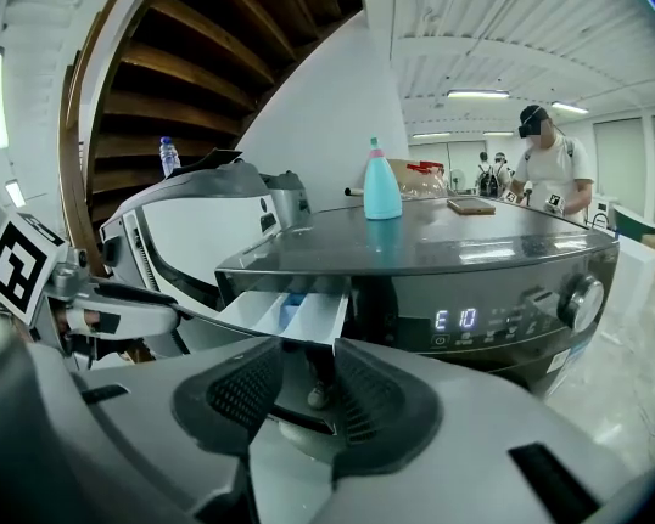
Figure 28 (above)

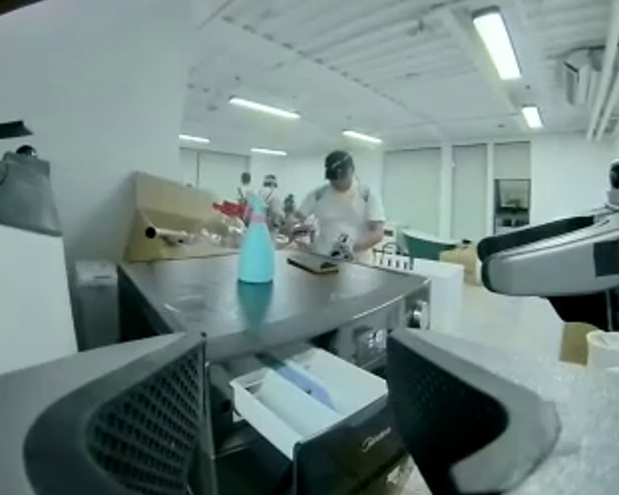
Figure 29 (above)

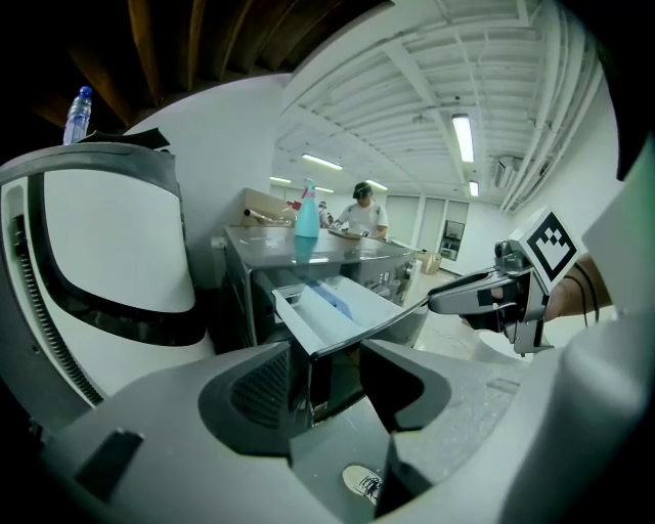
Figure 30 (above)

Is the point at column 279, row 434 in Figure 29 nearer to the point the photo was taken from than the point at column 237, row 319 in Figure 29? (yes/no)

Yes

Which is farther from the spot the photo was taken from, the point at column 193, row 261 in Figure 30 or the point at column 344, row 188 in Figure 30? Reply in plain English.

The farther one is the point at column 344, row 188 in Figure 30.

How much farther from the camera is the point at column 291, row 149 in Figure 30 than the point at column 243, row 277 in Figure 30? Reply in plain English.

Approximately 126 inches.

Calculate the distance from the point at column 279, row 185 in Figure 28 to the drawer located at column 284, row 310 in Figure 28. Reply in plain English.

Approximately 43 inches.

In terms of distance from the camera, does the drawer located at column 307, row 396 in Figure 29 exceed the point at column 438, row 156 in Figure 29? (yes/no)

No

